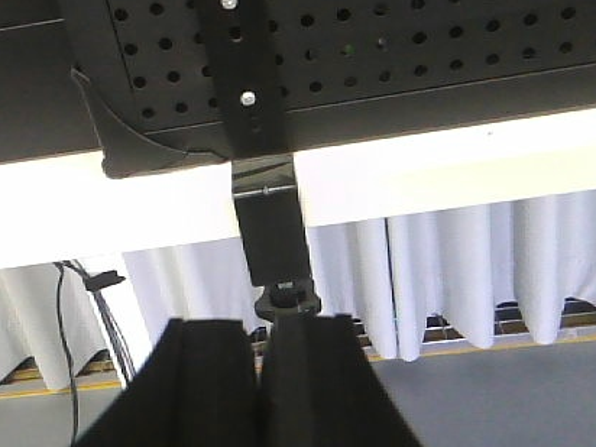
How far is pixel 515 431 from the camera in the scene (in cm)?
123.6

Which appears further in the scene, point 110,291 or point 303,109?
point 110,291

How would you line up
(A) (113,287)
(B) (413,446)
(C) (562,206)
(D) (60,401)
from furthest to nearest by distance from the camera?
(D) (60,401) → (C) (562,206) → (A) (113,287) → (B) (413,446)

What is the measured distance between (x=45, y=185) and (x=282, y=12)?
154 millimetres

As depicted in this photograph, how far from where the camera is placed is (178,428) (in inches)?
3.36

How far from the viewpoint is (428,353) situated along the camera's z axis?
1.395m

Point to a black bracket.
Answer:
(243,58)

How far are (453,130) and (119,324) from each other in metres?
0.484

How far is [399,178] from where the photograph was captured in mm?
335

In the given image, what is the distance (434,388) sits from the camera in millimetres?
1331

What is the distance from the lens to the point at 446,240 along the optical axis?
50.31 inches

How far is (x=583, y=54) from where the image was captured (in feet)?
1.083

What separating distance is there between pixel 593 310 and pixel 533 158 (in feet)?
3.839

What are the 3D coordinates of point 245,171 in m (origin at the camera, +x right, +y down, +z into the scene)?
(-0.025, -0.025, 0.344)

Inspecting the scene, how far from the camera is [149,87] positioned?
330mm

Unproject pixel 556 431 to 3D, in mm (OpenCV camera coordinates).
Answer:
(422, 341, 1229)

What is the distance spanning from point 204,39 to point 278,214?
0.087 meters

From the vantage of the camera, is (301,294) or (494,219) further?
(494,219)
